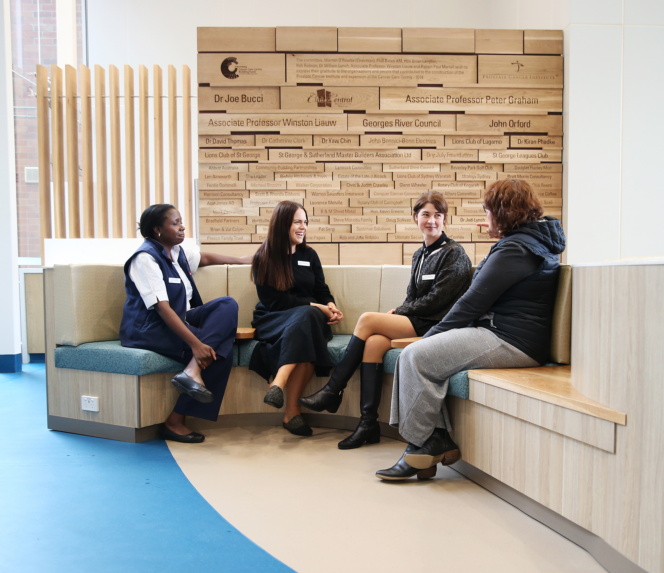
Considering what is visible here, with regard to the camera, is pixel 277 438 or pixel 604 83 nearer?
pixel 277 438

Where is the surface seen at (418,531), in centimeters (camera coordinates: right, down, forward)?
(29, 83, 175)

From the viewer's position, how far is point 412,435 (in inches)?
85.6

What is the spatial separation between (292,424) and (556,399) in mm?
1538

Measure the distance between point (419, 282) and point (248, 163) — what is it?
1.91 metres

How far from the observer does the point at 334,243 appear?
4.16 m

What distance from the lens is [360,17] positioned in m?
5.43

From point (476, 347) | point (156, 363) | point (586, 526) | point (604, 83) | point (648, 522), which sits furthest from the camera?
point (604, 83)

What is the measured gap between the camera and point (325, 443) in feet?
8.98

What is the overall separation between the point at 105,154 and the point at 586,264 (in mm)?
4359

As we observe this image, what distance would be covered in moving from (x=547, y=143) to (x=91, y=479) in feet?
12.7

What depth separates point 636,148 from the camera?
13.0ft

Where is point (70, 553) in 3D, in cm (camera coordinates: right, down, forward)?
(-81, 83, 160)

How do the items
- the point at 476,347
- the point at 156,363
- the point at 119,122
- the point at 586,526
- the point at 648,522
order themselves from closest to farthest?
the point at 648,522
the point at 586,526
the point at 476,347
the point at 156,363
the point at 119,122

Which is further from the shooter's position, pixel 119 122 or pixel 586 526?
pixel 119 122

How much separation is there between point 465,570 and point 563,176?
3430 millimetres

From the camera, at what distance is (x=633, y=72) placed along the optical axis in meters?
3.96

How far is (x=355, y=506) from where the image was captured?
1957mm

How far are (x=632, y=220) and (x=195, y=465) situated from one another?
359 cm

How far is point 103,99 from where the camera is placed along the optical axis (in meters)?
4.73

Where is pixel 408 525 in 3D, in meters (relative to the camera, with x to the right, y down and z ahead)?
(0.26, 0.83, 1.79)

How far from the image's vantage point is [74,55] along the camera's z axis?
555 centimetres
